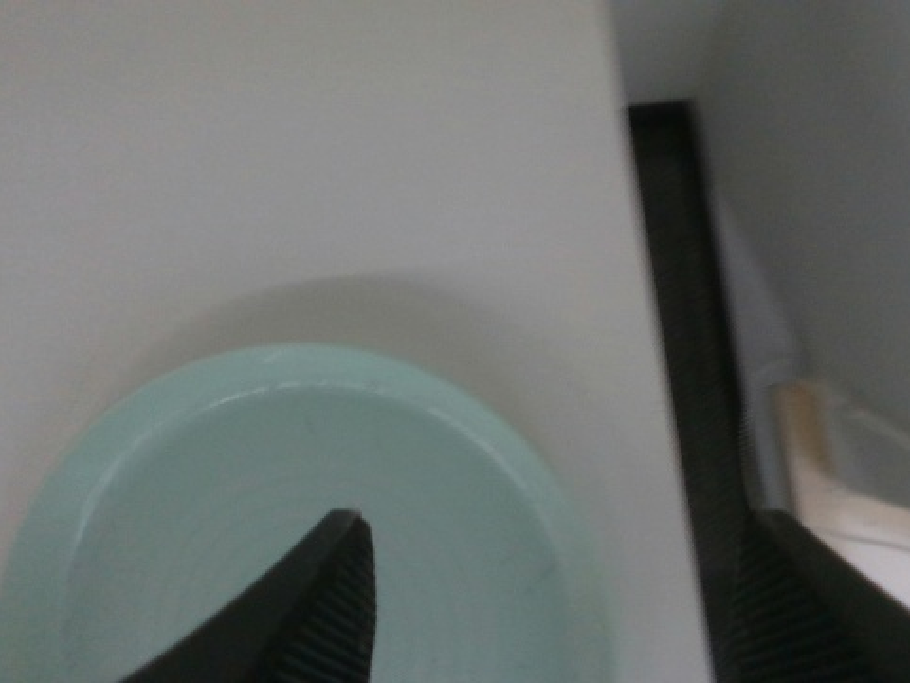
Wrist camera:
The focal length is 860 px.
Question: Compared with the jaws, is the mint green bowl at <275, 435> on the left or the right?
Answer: left

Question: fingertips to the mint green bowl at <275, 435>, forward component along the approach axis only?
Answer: 5.8 inches

